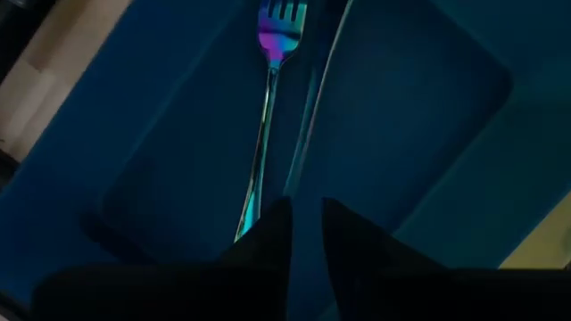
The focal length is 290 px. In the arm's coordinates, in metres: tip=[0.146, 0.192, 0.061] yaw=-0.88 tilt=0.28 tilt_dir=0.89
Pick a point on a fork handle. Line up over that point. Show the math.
Fork handle: pixel (252, 203)
Going straight down, the gripper lands at: (310, 184)
Error right in the picture ≈ -0.037 m
Error up in the picture ≈ -0.011 m
Picture right, in the arm's axes = (cos(yaw), sin(yaw)) = (cos(-0.88), sin(-0.88)) = (0.637, -0.771)
Picture up, in the arm's axes = (-sin(yaw), cos(yaw)) = (0.771, 0.637)
Move = error right × picture right + error up × picture up = -0.037 × (0.637, -0.771) + (-0.011) × (0.771, 0.637) = (-0.032, 0.022) m
New position = tip + move = (0.146, 0.192) + (-0.032, 0.022) = (0.114, 0.214) m
Length of the move = √((-0.032)² + 0.022²) = 0.039 m
Lined up already (within 0.02 m)? 0.039 ≥ 0.02, so no
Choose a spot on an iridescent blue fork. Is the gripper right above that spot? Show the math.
Iridescent blue fork: pixel (277, 30)
Going straight down, the gripper lands at: (310, 184)
Error right in the picture ≈ -0.018 m
Error up in the picture ≈ 0.089 m
Picture right, in the arm's axes = (cos(yaw), sin(yaw)) = (cos(-0.88), sin(-0.88)) = (0.637, -0.771)
Picture up, in the arm's axes = (-sin(yaw), cos(yaw)) = (0.771, 0.637)
Move = error right × picture right + error up × picture up = -0.018 × (0.637, -0.771) + 0.089 × (0.771, 0.637) = (0.057, 0.071) m
New position = tip + move = (0.146, 0.192) + (0.057, 0.071) = (0.203, 0.263) m
Length of the move = √(0.057² + 0.071²) = 0.091 m
Lined up (within 0.02 m)? 0.091 ≥ 0.02, so no
